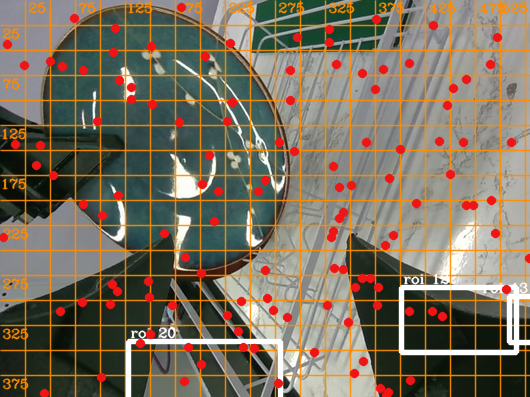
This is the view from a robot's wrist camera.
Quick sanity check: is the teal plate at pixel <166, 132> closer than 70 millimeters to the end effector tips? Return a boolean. False
